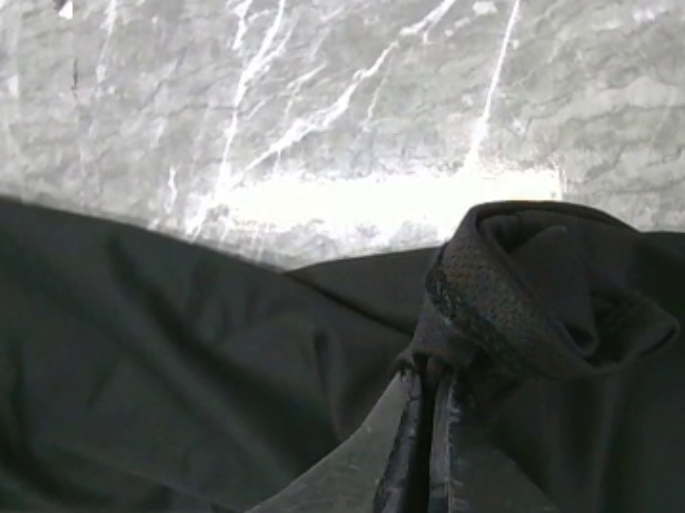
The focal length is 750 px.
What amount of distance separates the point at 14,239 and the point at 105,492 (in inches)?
5.03

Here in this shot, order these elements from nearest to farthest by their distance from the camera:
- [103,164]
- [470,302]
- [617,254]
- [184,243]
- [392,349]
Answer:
[470,302] → [617,254] → [392,349] → [184,243] → [103,164]

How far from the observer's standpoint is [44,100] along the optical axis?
1.246ft

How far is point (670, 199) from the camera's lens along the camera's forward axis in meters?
0.245

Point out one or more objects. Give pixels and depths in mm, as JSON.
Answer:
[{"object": "black t-shirt", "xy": [121, 357], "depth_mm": 351}]

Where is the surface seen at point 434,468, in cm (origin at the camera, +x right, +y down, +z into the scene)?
(1.2, 2.7, 9.5)

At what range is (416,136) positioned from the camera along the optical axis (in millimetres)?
290

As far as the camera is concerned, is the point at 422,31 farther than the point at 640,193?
Yes

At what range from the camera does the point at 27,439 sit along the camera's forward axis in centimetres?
37.2

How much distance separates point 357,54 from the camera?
30.2cm

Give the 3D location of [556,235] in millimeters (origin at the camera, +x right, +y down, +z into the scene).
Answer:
(47, -5, 160)

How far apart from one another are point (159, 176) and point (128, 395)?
9.8 cm

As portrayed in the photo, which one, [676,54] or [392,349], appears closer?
[676,54]

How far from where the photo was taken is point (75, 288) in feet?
1.189

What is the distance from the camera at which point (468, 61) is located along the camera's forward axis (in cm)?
28.0

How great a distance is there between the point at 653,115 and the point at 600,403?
3.97 inches

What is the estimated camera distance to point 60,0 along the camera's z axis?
374 millimetres

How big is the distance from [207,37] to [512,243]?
0.223m
